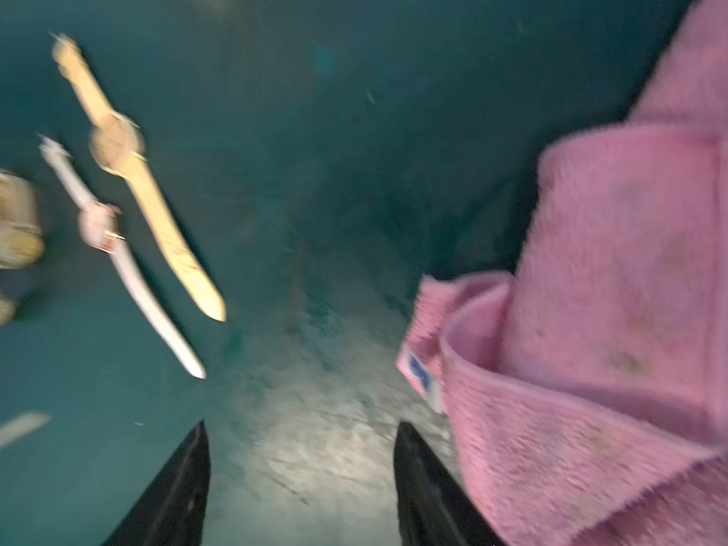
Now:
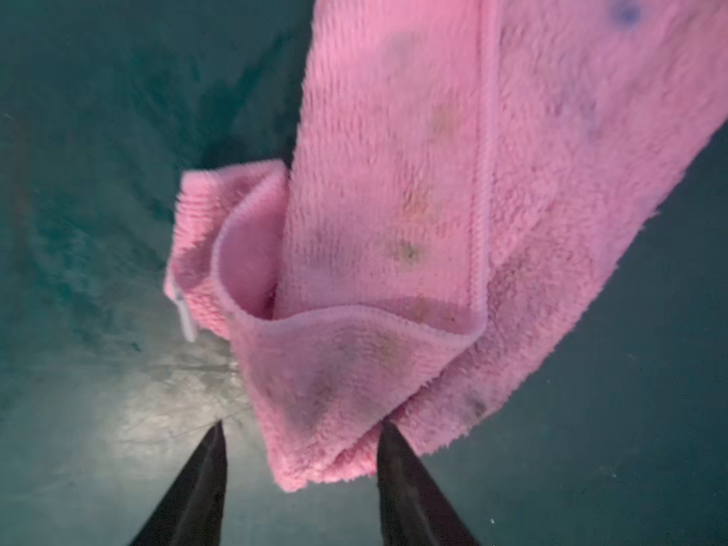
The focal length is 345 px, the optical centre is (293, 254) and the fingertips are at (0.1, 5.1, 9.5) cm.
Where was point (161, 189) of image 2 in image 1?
[395, 288]
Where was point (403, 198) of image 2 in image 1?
[627, 316]
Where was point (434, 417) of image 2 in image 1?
[686, 542]
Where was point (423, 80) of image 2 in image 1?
[653, 220]
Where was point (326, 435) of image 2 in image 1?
[539, 526]
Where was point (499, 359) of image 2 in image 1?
out of view
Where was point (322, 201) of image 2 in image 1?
[544, 307]
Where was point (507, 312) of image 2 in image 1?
out of view
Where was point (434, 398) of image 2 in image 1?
[682, 520]
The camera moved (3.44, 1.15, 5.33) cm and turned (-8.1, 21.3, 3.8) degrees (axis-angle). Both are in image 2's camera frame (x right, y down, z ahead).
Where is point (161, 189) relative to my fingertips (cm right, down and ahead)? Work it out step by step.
Match in image 1: (395, 288)
Lens distortion: small
With the camera's turn undone = (395, 288) rotated by (8.1, -21.3, -3.8) degrees = (264, 236)
Disparity in x = 264 − 161 = 103 px
Pixels from centre = 264 − 293 = -29 px
Depth = (focal length × move right − pixels from centre × move ahead) ÷ disparity = (345 × 3.44 − (-29) × 5.33) ÷ 103 = (1186.8 − (-154.57)) ÷ 103 = 1341.37 ÷ 103 = 13.0 cm
Right of the camera ≈ -5.0 cm
Down from the camera ≈ -2.3 cm
From the fingertips = (right, down, depth) − fingertips = (-5.0, -2.3, 13.0) − (0.1, 5.1, 9.5) = (-5.1, -7.4, 3.5) cm
Between the fingers? no
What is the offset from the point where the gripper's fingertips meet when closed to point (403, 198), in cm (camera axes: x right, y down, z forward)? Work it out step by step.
Match in image 1: (627, 316)
Lens distortion: small, but non-square pixels can throw off triangulation
Depth by eye ≈ 10.3 cm
Right of the camera ≈ 3.3 cm
Down from the camera ≈ -1.5 cm
From the fingertips = (right, down, depth) − fingertips = (3.3, -1.5, 10.3) − (0.1, 5.1, 9.5) = (3.2, -6.6, 0.8) cm
Between the fingers? no
